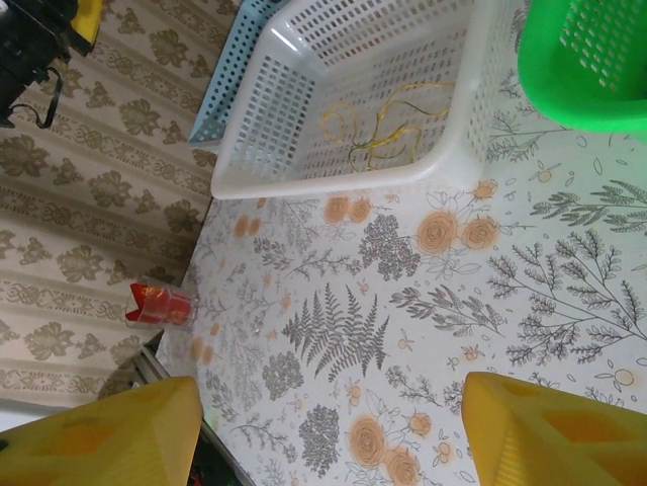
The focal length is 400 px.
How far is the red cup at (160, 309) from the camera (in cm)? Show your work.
Real size ≈ 7.0 cm
Edges: (159, 327), (164, 283)
Size in the image = √((164 − 159)² + (327 − 283)²) = 44 px
Depth = focal length × real size ÷ size in the image = 400 × 7.0 ÷ 44 = 63.6 cm
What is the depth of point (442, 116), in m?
0.385
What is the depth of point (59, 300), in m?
0.672
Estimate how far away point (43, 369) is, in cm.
67.2
